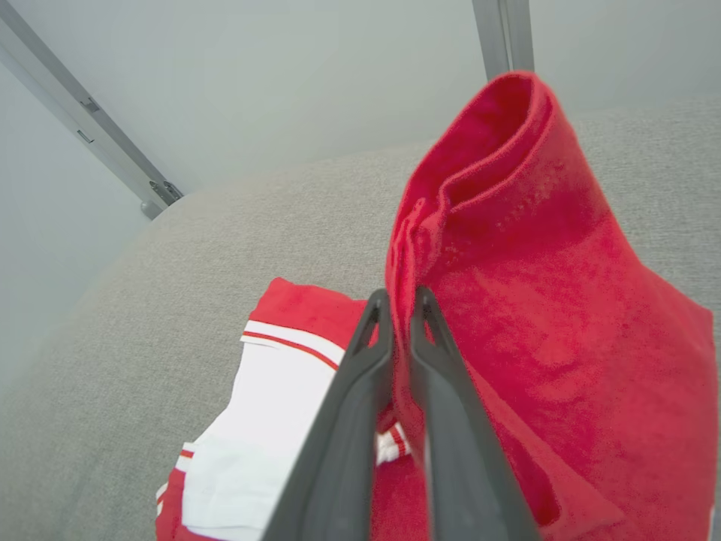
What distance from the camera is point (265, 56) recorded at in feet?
2.349

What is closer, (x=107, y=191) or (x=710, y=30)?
(x=710, y=30)

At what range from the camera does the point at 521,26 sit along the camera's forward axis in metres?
0.523

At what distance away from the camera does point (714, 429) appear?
134 mm

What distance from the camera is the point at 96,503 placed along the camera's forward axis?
27.5 centimetres

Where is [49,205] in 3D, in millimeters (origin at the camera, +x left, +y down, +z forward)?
(711, -149, 873)

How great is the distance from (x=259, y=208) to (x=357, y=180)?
0.130 metres

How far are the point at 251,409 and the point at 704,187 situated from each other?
32.4 centimetres

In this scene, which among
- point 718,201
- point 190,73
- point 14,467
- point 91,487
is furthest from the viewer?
point 190,73

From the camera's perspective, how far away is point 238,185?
55.0 cm

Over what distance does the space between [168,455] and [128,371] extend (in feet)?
0.381

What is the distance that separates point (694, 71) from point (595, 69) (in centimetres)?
13.0

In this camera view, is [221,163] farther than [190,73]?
Yes

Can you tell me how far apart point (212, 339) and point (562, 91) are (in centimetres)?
61.8

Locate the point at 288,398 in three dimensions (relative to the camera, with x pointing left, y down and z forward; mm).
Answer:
(44, 81, 237)

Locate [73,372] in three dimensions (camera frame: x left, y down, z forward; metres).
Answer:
(0.295, 0.105, 0.394)

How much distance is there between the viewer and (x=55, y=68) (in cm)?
89.5

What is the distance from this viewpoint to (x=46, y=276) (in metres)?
0.851

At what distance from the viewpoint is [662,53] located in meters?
0.476

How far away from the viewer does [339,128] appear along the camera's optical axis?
78.2cm

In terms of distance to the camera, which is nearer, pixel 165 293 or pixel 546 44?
pixel 165 293

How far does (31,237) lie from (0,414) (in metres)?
0.570

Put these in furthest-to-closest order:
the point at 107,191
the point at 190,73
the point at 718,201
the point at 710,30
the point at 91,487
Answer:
the point at 107,191
the point at 190,73
the point at 710,30
the point at 91,487
the point at 718,201
